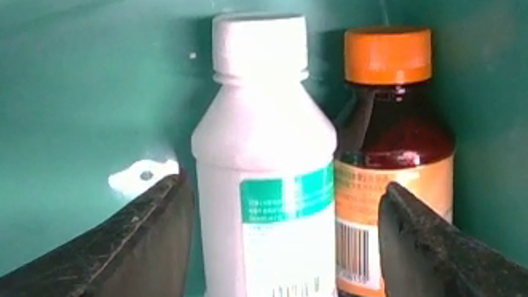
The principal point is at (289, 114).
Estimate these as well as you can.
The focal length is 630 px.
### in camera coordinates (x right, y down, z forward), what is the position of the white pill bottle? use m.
(-0.008, 0.008, 0.183)

